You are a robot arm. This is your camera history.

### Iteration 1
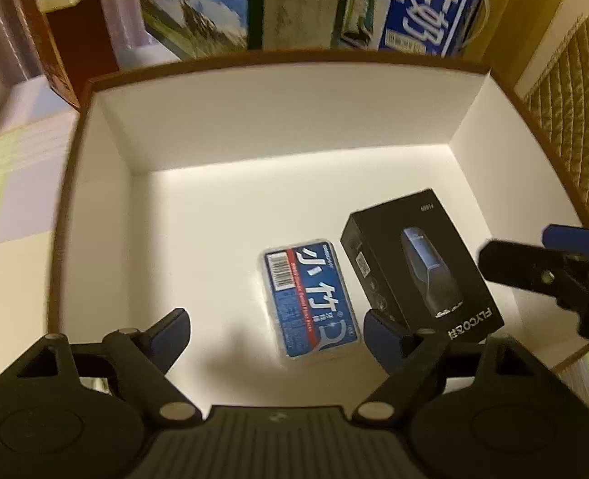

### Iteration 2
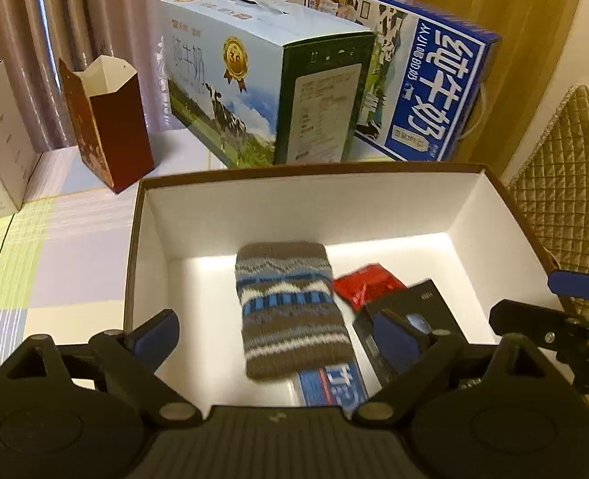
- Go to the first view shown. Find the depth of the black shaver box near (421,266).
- Approximately 0.227 m.
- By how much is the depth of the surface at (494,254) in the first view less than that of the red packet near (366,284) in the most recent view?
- 0.187 m.
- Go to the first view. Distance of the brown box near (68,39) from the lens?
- Approximately 0.238 m.
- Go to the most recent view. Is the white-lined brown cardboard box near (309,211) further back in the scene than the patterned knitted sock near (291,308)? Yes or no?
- Yes.
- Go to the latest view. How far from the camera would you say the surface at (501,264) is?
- Approximately 0.307 m.
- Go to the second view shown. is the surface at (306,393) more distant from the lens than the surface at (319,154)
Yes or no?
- No.
